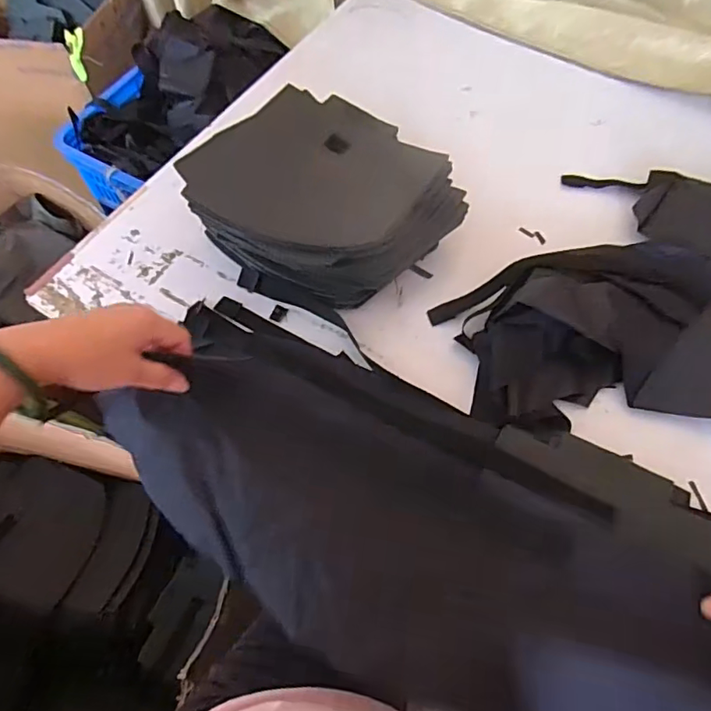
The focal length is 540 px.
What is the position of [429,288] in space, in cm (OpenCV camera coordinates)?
(8.2, -7.5, 59.3)

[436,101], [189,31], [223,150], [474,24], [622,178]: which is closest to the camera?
[223,150]

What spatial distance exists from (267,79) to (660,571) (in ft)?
2.449

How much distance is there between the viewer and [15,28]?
1401 millimetres

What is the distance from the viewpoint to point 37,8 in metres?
1.359

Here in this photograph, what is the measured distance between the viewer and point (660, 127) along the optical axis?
70.1cm

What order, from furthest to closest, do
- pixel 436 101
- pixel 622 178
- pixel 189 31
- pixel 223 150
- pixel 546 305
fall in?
1. pixel 189 31
2. pixel 436 101
3. pixel 622 178
4. pixel 223 150
5. pixel 546 305

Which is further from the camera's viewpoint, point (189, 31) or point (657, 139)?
point (189, 31)

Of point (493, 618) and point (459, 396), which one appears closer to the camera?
point (493, 618)

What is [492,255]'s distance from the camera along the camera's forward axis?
2.011 ft

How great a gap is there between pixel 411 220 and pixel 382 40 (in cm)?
38.7

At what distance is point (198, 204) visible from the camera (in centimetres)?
56.2

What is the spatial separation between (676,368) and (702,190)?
230mm

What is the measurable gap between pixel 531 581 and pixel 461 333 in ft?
0.803

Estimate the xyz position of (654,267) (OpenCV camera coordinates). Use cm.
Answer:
(30.7, -9.0, 55.1)

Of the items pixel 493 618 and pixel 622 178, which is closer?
pixel 493 618

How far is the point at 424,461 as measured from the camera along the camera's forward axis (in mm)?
454

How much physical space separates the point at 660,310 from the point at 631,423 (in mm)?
116

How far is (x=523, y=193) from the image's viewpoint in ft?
2.154

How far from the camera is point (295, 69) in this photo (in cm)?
75.1

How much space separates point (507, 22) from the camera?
826 mm

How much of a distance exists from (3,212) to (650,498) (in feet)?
4.004

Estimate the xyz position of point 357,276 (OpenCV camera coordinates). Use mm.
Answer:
(2, -83, 563)
